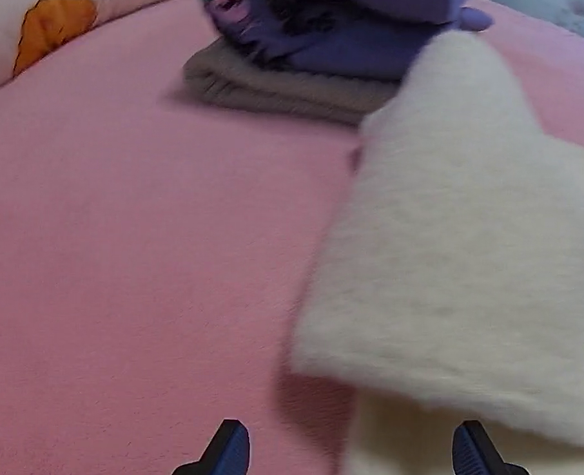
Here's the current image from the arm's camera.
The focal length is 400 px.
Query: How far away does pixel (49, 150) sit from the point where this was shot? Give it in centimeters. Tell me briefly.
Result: It's about 28.3 centimetres away.
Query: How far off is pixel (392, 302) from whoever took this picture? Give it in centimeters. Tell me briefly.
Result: It's about 11.7 centimetres away.
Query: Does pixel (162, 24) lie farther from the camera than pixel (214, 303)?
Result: yep
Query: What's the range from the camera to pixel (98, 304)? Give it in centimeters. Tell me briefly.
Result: Around 17.4 centimetres.
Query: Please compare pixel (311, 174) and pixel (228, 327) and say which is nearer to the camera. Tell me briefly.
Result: Pixel (228, 327) is closest.
